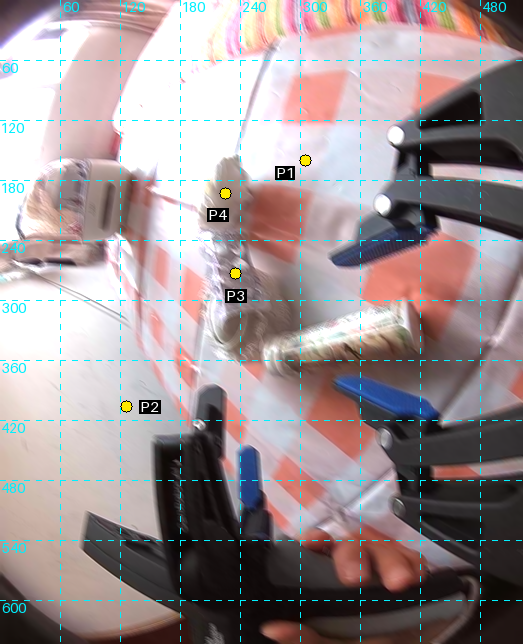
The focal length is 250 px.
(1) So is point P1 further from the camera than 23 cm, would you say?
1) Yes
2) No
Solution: 2)
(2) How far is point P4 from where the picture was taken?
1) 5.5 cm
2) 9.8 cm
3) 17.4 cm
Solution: 3)
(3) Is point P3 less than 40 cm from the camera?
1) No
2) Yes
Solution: 2)
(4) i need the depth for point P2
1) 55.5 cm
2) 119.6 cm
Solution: 1)
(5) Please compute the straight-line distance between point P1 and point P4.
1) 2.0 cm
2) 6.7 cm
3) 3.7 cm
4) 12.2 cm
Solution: 2)
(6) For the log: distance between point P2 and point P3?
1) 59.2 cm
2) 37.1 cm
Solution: 1)
